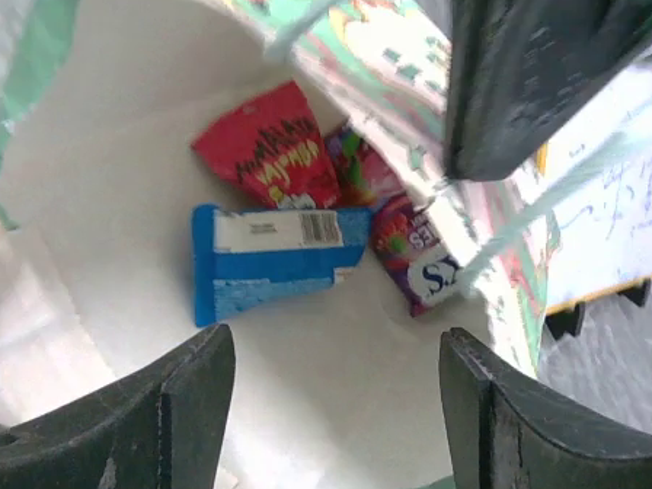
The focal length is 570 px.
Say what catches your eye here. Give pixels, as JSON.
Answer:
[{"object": "red packet", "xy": [272, 156]}, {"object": "purple packet", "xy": [399, 243]}, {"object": "blue packet", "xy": [268, 258]}]

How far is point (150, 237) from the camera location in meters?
0.30

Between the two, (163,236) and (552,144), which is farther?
(552,144)

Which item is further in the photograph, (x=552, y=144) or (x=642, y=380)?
(x=642, y=380)

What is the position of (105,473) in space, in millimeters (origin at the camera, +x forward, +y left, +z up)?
(73, 28, -29)

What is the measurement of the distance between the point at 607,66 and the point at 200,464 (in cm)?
11.8

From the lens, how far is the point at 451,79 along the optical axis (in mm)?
121

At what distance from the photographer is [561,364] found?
0.49 metres

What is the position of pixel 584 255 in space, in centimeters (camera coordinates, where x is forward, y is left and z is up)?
(48.1, -22.3, -0.9)

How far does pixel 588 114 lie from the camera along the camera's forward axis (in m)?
0.45

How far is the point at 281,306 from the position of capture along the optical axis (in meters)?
0.34

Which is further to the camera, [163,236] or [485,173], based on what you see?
[163,236]

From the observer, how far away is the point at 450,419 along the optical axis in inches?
4.97

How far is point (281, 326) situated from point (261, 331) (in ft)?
0.04

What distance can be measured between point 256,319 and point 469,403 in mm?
232

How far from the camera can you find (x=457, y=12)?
0.12 meters

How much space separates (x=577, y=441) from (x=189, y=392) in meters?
0.07

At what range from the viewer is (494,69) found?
0.11 metres
